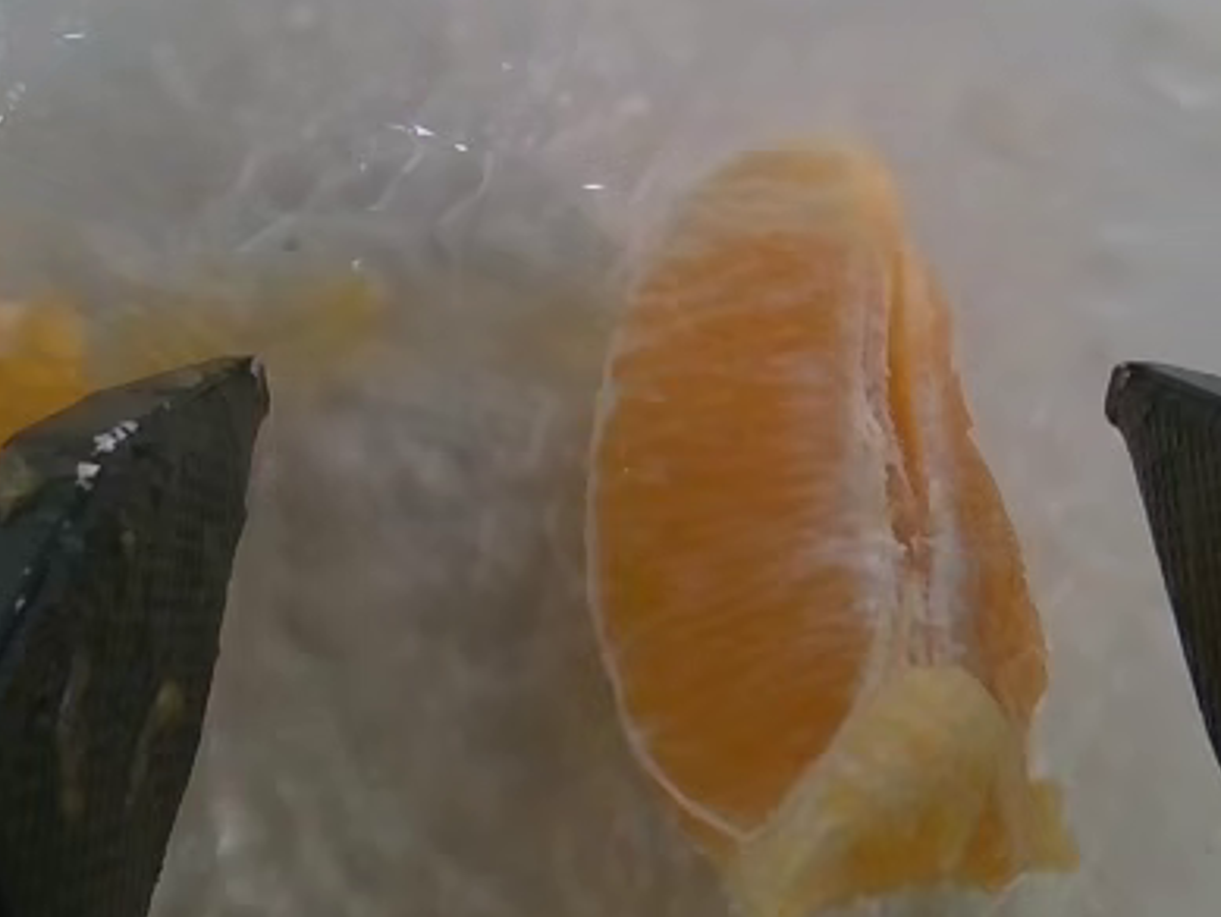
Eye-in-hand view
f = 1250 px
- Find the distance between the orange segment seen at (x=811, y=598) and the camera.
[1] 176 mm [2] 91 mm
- [2] 91 mm
